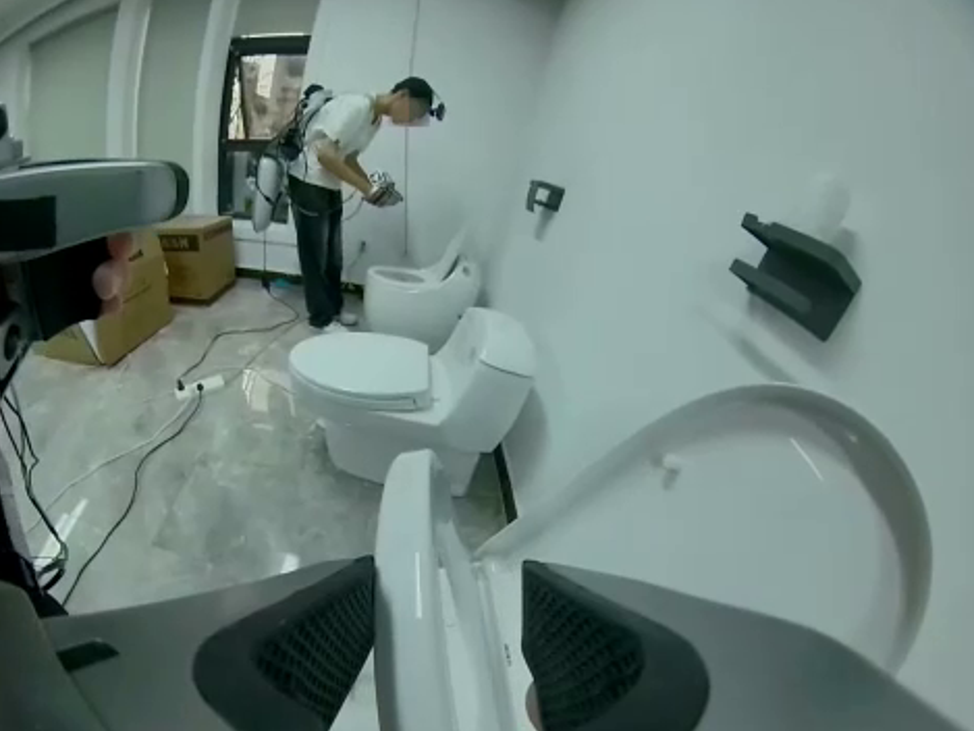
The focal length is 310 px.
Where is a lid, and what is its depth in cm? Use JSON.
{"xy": [352, 366], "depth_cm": 89.9}
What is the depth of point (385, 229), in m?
2.033
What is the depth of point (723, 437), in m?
0.255
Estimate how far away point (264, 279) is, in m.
2.137
